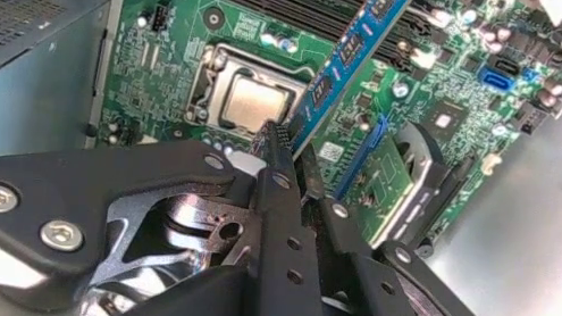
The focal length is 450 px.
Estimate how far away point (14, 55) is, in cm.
16.4
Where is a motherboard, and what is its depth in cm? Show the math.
Position in the image: (242, 3)
Edge pixels: (119, 24), (545, 120)
Size in pixels = √((545 − 119)² + (120 − 24)²) = 437 px
Real size ≈ 24.8 cm
Distance from the camera = focal length × real size ÷ size in pixels = 450 × 24.8 ÷ 437 = 25.5 cm
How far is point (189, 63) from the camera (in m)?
0.262
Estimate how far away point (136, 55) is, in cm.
26.2
